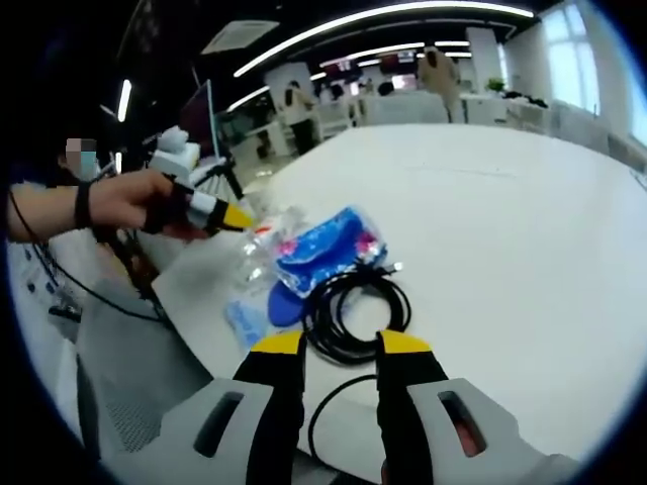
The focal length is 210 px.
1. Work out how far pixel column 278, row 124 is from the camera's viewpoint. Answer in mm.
3624 mm
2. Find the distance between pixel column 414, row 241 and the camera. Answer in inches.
11.5 in
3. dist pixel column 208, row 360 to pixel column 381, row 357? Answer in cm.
25.1 cm
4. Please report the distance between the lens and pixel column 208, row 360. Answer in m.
0.209 m
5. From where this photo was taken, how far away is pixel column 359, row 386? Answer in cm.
16.1 cm
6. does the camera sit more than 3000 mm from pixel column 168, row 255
no
